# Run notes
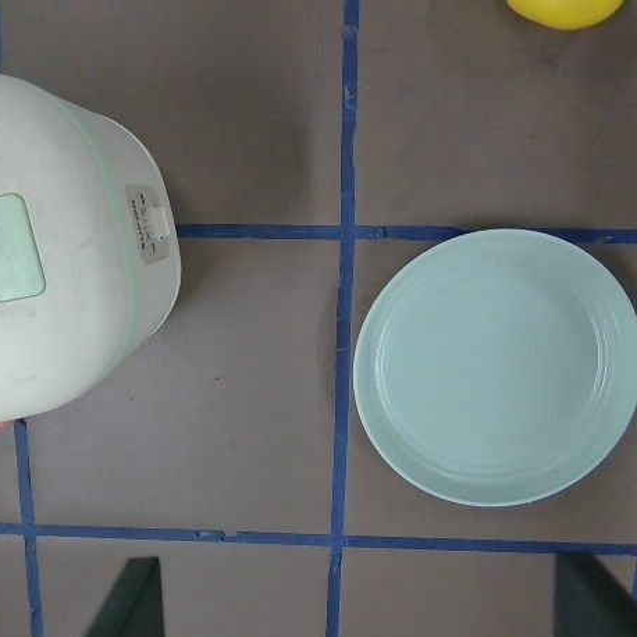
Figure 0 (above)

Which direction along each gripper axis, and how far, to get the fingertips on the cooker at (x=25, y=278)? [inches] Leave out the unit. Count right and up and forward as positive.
[-5.4, 2.8, 5.2]
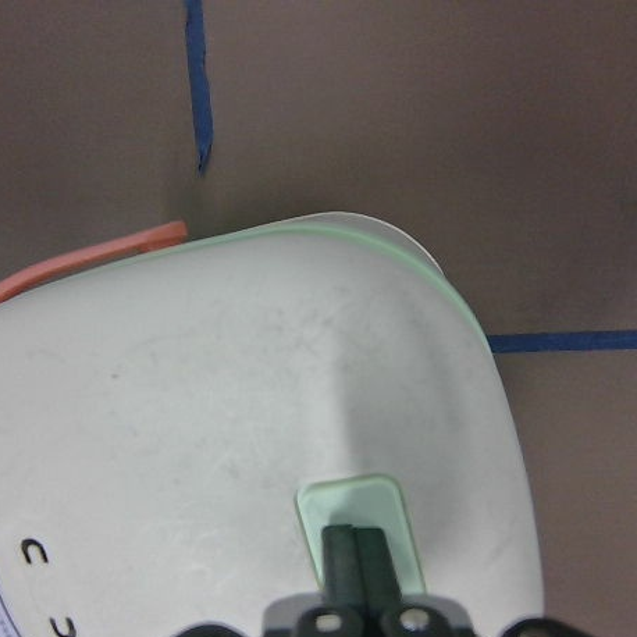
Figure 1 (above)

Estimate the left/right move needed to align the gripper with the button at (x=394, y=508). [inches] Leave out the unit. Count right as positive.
0.4
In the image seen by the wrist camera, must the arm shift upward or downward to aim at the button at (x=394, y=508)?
up
